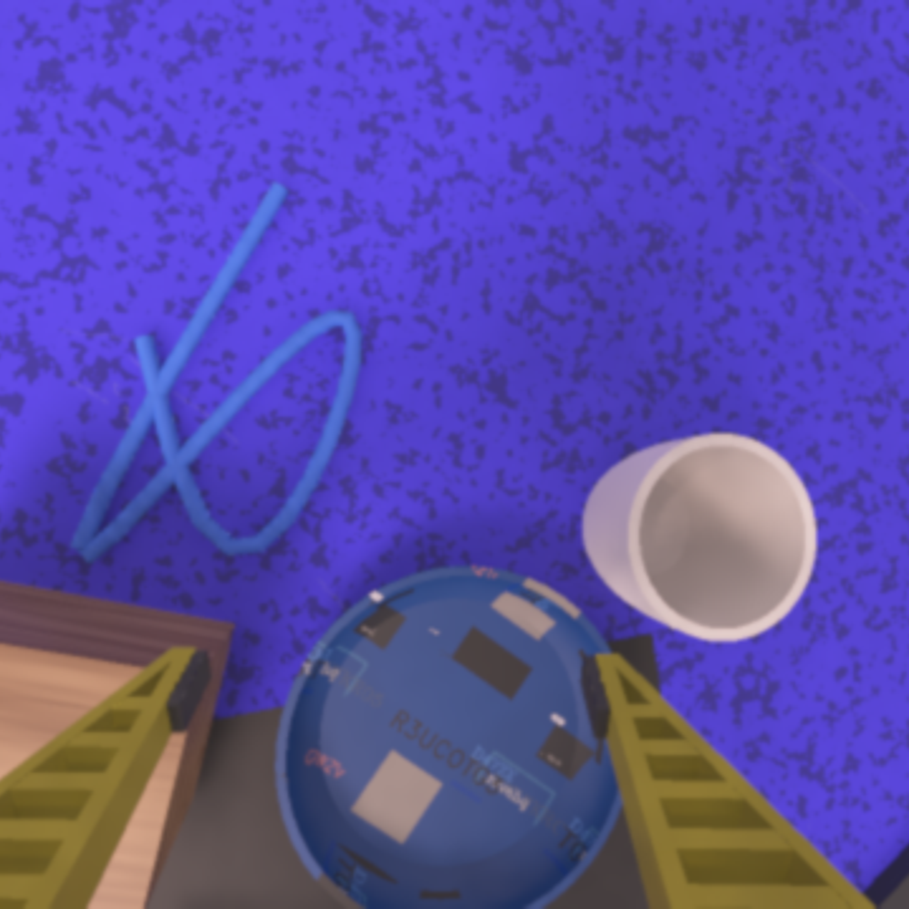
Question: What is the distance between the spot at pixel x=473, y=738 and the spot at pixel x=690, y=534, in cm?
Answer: ~8.9 centimetres

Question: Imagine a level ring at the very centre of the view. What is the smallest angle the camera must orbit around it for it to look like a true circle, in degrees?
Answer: ~11 degrees

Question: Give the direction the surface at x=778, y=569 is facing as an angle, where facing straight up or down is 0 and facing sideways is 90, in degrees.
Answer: ~89 degrees

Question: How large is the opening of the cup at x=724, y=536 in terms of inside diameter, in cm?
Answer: ~4.4 centimetres

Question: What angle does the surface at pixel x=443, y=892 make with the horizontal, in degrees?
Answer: ~50 degrees

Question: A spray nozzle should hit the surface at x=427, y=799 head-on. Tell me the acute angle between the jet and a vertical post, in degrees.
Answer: ~0 degrees

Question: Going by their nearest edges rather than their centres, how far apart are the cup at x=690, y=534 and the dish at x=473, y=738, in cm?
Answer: ~1.1 centimetres

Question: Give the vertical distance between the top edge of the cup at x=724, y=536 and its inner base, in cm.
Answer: ~4.4 centimetres

